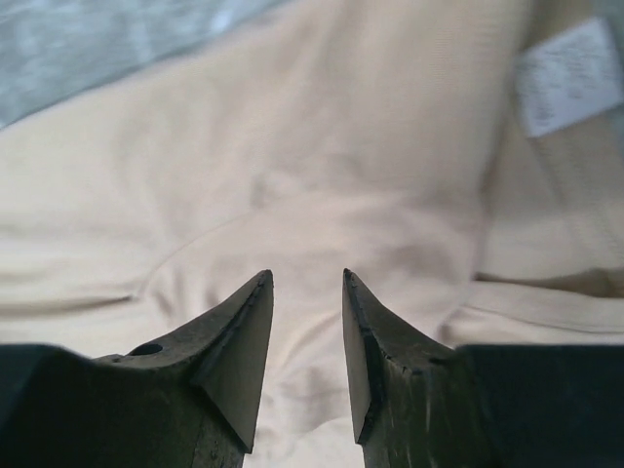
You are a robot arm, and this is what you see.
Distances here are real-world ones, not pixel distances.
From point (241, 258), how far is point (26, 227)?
17.3 cm

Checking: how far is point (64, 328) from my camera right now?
31.8 cm

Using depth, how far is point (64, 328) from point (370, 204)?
28.9 cm

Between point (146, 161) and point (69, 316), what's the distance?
17.8 cm

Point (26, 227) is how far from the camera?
27.3 cm

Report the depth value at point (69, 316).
30.8 cm

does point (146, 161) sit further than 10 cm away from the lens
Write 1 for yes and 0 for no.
1

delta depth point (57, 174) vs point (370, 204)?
5.4 cm

